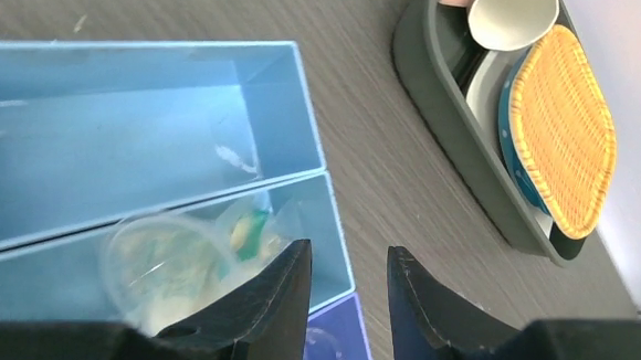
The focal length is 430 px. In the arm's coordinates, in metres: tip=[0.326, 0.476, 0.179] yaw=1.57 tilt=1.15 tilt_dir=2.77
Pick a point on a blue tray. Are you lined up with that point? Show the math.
Blue tray: pixel (118, 129)
Going straight down, the gripper lands at: (192, 259)
Error right in the picture ~ -0.049 m
Error up in the picture ~ 0.071 m
Picture right, in the arm's axes = (cos(yaw), sin(yaw)) = (cos(1.57), sin(1.57)) = (0.001, 1.000)
Picture up, in the arm's axes = (-sin(yaw), cos(yaw)) = (-1.000, 0.001)
Move = error right * picture right + error up * picture up = -0.049 * (0.001, 1.000) + 0.071 * (-1.000, 0.001) = (-0.071, -0.049) m
Goal = tip + move = (0.326, 0.476) + (-0.071, -0.049) = (0.255, 0.427) m
Distance to move = sqrt((-0.071)**2 + (-0.049)**2) = 0.086 m
Lined up (within 0.02 m)? 0.086 >= 0.02, so no
